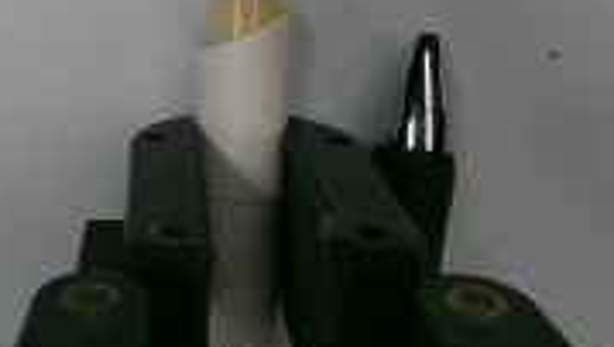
Please tell me the depth of the white marker located at x=238, y=101 as seen from the camera.
(A) 1.6 in
(B) 3.5 in
(B)
I wonder if pixel x=358, y=228 is further away from the camera than pixel x=152, y=8.
(A) No
(B) Yes
(A)
Give the depth of the pen located at x=416, y=115 relative to the camera.
(A) 4.3 in
(B) 2.1 in
(C) 3.0 in
(A)
In the actual world, the white marker located at x=238, y=101 is how far from the pen located at x=416, y=115?
(A) 1.2 in
(B) 0.8 in
(A)
From the camera, how far is pixel x=282, y=104?
(A) 3.6 in
(B) 2.3 in
(C) 0.9 in
(D) 1.4 in
(A)
Is the camera closer to pixel x=56, y=255 than to pixel x=224, y=87?
(A) Yes
(B) No
(B)
